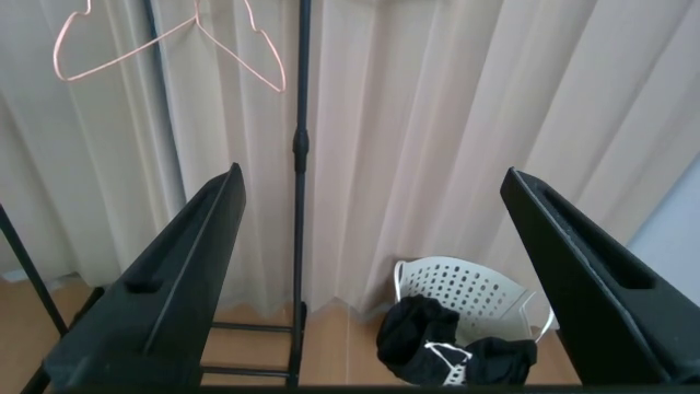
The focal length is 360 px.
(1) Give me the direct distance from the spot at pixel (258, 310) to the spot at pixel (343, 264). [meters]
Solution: Estimated: 0.38 metres.
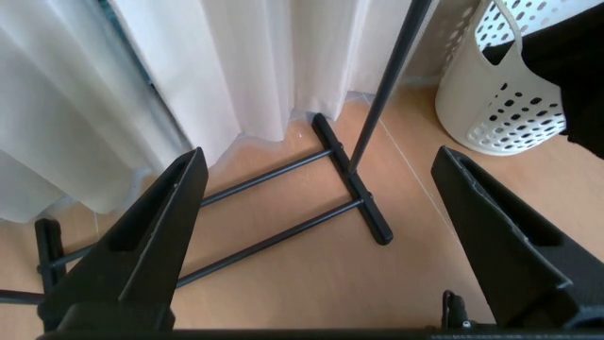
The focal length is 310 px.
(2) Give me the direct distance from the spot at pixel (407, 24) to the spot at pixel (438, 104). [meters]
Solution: Estimated: 0.61 metres.
